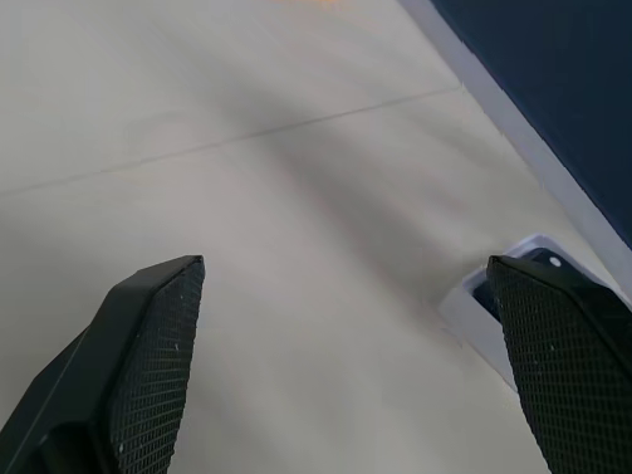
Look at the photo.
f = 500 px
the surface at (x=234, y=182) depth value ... 261 mm
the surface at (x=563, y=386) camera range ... 75 mm
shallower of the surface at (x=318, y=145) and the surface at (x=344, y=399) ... the surface at (x=344, y=399)
